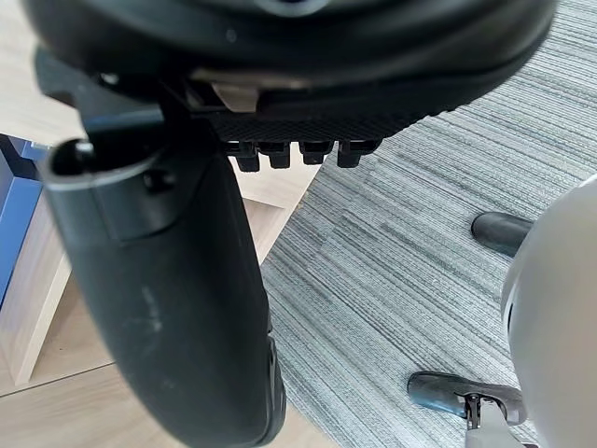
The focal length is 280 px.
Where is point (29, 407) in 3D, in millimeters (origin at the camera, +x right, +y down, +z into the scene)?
(-417, 274, 419)

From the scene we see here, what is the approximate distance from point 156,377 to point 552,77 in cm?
72.4

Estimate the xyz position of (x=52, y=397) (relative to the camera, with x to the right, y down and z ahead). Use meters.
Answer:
(-0.403, 0.274, 0.449)

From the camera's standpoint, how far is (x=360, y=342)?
0.623 meters

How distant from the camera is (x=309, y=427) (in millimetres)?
661

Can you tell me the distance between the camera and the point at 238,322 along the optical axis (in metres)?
0.060

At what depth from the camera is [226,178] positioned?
56 millimetres

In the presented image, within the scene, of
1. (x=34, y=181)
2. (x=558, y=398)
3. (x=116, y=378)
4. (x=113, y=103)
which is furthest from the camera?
(x=116, y=378)

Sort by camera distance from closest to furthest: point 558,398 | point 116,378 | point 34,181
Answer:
point 558,398, point 34,181, point 116,378

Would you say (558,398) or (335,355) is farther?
(335,355)

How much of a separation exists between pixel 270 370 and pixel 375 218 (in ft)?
1.921

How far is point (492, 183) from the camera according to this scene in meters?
0.536

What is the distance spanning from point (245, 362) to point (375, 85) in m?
0.063

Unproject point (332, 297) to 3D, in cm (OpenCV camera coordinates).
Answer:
(6.9, 16.4, 66.3)

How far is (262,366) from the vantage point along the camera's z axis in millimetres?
70

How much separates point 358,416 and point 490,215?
49.5cm

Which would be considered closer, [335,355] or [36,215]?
[36,215]

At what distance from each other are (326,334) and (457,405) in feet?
0.913

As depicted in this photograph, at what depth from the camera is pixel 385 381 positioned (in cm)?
59.4

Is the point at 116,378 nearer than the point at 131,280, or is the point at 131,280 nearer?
the point at 131,280

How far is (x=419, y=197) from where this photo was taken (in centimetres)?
59.4

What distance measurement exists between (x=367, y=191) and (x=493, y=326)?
35.4cm

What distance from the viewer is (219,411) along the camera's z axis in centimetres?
6.5
